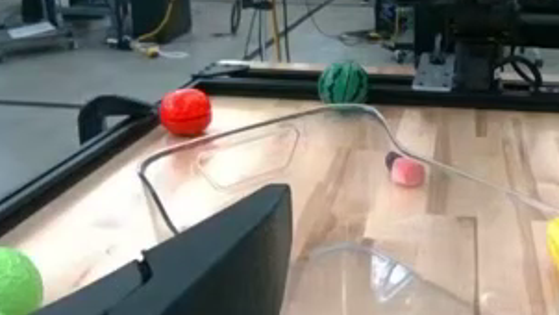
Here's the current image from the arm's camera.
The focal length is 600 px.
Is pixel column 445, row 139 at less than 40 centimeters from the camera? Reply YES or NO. NO
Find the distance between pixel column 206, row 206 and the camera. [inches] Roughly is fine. Approximately 21 inches.
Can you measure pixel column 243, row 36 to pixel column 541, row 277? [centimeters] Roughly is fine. Around 365 centimeters, point to point.
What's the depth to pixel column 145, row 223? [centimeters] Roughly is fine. Close to 52 centimeters.
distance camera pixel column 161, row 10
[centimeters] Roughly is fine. Roughly 393 centimeters.
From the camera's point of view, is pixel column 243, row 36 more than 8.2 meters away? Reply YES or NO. NO
